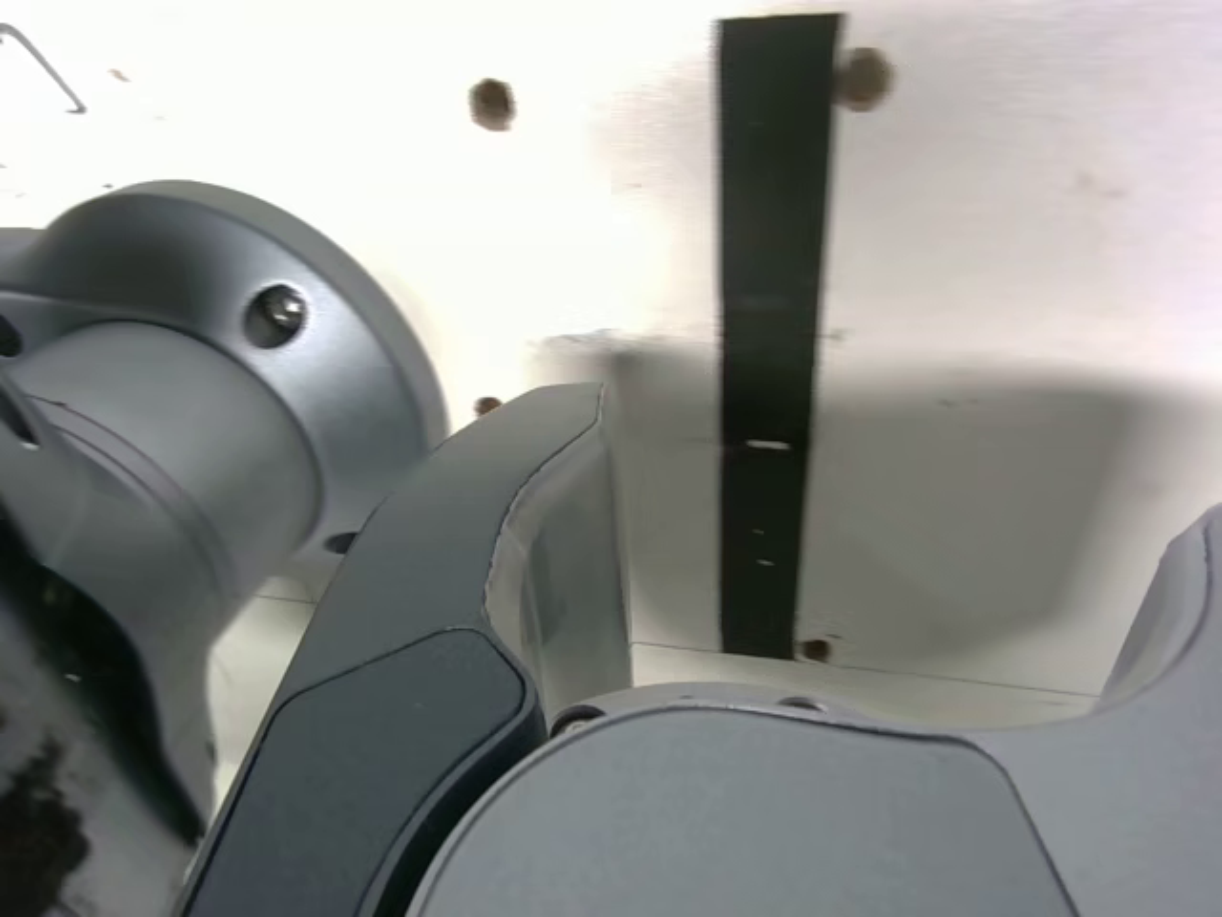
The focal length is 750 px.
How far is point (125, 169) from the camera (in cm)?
15.7
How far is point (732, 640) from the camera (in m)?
0.200
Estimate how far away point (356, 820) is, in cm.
6.0
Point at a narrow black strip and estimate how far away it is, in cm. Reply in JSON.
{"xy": [774, 62], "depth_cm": 12.1}
